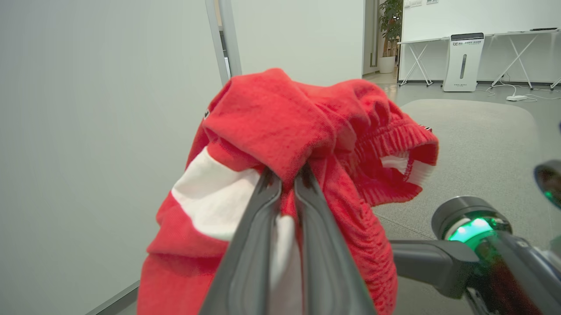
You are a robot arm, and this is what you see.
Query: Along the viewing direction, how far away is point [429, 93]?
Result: Roughly 295.2 cm.
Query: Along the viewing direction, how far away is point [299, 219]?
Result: Roughly 7.7 cm.
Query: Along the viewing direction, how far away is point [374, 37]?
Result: Roughly 432.8 cm.
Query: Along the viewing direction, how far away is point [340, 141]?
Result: Roughly 9.8 cm.
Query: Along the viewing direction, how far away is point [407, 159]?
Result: Roughly 14.0 cm.
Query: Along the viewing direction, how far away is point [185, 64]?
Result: Roughly 60.8 cm.
